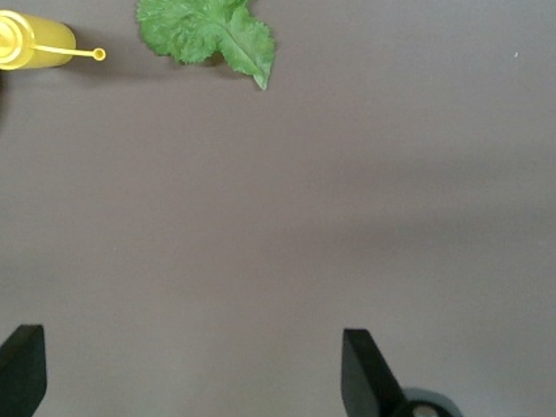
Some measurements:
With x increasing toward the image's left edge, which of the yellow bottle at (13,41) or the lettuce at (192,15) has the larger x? The yellow bottle
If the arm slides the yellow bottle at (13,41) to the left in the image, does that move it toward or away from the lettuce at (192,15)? Away from
